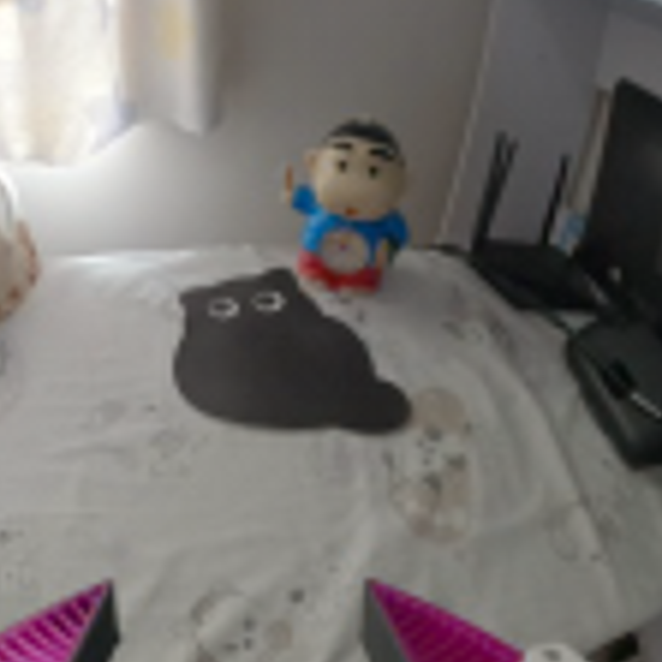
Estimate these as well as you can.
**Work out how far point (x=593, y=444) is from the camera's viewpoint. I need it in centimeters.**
Around 47.3 centimeters

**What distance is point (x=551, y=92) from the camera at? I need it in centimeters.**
Around 75.7 centimeters

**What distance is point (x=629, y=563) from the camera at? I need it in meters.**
Around 0.371 meters

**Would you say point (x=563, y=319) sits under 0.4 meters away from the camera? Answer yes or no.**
No

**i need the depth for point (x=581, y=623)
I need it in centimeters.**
Around 32.7 centimeters

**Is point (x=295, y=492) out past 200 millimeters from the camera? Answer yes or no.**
Yes

